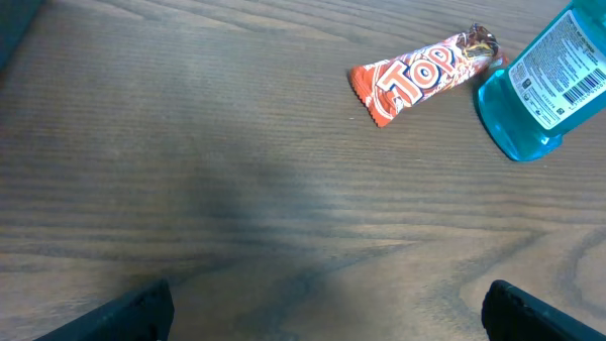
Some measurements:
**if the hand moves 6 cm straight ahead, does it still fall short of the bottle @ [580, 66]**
yep

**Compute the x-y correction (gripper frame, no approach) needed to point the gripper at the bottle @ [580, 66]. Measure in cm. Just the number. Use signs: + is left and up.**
-16.3, 4.8

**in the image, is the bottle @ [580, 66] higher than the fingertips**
yep

